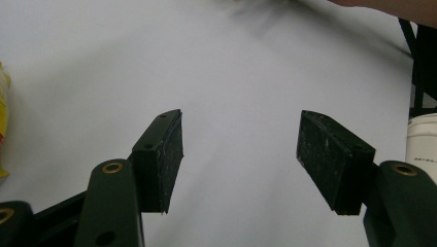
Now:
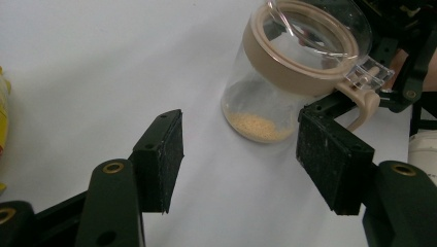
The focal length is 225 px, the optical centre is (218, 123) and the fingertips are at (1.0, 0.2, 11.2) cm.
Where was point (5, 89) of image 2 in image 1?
[5, 82]
